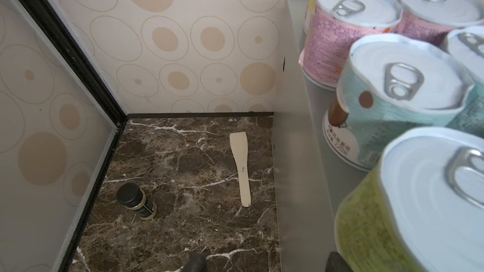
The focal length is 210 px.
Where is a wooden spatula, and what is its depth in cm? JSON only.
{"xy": [239, 143], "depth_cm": 60.1}
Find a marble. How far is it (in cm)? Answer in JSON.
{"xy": [174, 156], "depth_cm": 57.4}
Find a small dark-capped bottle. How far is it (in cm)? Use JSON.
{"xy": [132, 196], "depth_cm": 39.8}
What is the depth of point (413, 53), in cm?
14.6
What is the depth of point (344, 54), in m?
0.183
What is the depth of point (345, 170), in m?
0.162
